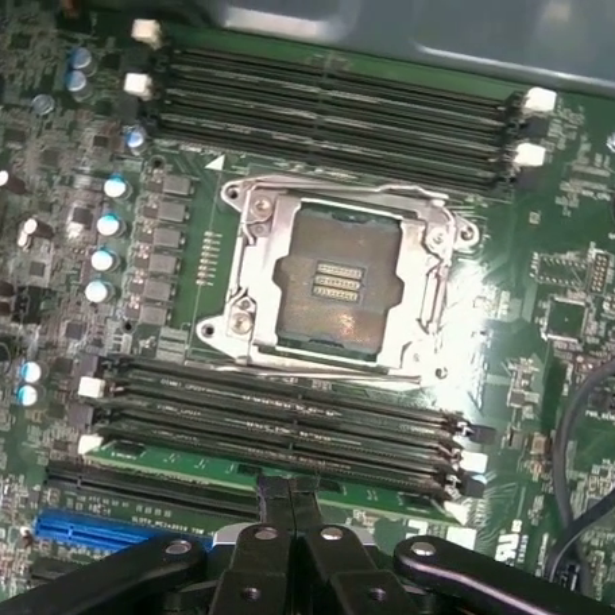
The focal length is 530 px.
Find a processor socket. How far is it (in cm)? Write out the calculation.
Position in the image: (337, 283)
Endpoints: (233, 265), (446, 290)
Size in the image = √((446 - 233)² + (290 - 265)²) = 214 px
Real size ≈ 8.4 cm
Distance = focal length · real size / size in the image = 530 · 8.4 / 214 = 20.8 cm
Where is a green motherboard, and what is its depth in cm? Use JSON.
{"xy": [561, 289], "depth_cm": 21.1}
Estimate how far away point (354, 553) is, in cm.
9.6
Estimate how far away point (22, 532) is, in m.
0.218
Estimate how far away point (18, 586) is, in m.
0.219
